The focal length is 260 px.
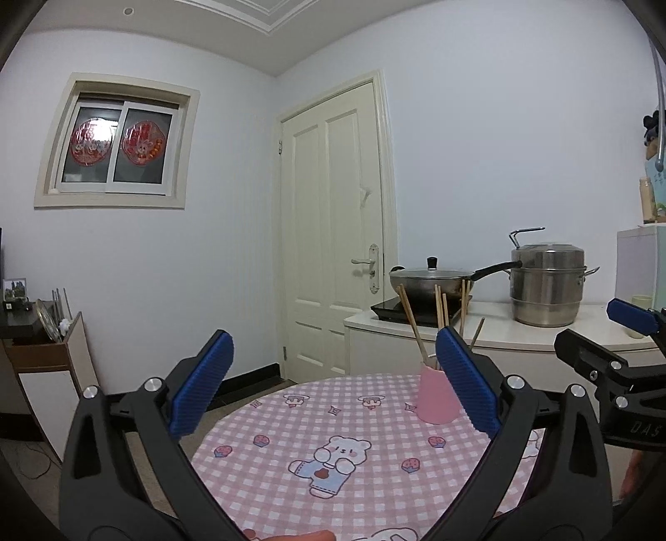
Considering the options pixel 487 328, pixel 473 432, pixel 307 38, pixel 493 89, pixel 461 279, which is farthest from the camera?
pixel 307 38

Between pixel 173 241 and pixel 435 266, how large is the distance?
55.29 inches

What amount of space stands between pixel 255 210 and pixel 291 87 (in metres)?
1.052

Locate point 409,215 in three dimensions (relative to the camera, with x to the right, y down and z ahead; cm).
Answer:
(35.7, -19.7, 118.8)

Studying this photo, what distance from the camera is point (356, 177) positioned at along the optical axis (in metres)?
1.376

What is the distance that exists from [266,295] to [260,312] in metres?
0.136

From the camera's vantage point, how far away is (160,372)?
1.196 meters

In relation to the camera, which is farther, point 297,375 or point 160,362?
point 297,375

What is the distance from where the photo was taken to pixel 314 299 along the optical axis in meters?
1.613

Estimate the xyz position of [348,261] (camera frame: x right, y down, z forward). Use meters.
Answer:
(0.075, 0.025, 1.427)

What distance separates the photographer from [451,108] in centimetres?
100.4

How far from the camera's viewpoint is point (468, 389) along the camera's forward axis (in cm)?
7.8

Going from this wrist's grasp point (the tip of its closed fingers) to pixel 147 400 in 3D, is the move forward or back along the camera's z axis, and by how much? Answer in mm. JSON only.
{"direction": "back", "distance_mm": 75}

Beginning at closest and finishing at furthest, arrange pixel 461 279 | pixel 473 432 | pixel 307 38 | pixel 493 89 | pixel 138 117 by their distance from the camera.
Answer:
pixel 473 432 < pixel 461 279 < pixel 493 89 < pixel 138 117 < pixel 307 38

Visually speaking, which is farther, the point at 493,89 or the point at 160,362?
the point at 160,362

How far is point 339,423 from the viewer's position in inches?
14.90

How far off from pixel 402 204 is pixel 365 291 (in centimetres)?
49.5

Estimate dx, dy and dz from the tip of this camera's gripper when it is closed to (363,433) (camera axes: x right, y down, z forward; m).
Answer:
(0.047, 0.253, 0.217)

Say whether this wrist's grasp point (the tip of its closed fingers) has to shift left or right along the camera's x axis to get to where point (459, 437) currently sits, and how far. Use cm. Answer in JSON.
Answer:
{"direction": "right", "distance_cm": 19.6}

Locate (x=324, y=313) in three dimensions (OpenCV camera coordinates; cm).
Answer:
(-6.8, 34.8, 156.5)

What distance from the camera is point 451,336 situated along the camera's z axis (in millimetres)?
99

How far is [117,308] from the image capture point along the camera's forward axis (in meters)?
1.035

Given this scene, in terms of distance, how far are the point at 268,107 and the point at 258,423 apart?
211.5cm

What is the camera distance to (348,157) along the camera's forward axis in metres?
1.405

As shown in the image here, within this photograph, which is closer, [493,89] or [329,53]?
[493,89]

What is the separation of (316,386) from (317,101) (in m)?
1.687

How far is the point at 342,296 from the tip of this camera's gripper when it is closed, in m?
1.345
